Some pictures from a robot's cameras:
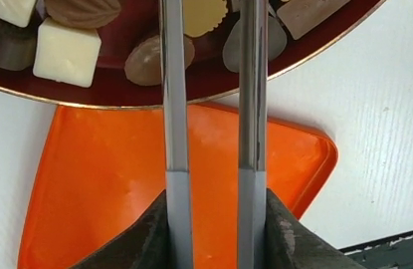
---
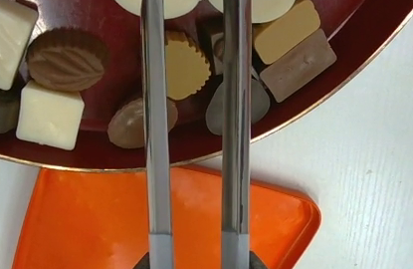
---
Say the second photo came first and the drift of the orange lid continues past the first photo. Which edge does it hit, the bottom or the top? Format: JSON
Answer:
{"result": "the top"}
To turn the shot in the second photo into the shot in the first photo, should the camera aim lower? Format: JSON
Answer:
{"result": "yes"}
